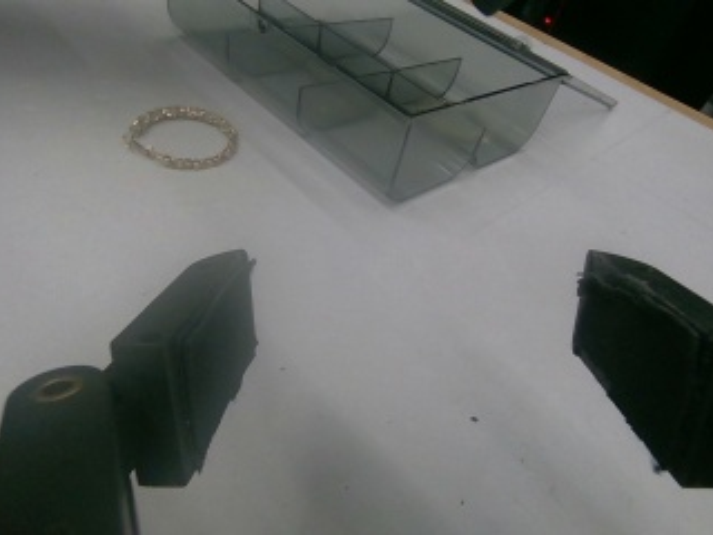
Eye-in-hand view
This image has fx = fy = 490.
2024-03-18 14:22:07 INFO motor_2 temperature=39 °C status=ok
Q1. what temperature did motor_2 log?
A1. motor_2 logged 39 °C.

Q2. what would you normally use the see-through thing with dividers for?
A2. it's for keeping small items sorted and organized.

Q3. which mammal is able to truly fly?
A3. the bat

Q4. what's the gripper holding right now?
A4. nothing, it's open and empty

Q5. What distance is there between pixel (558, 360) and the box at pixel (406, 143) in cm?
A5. 9.6 centimeters

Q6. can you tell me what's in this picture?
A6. an open black gripper is over a white surface, with a sparkly bracelet-like ring and a clear grey divided tray in front of it.

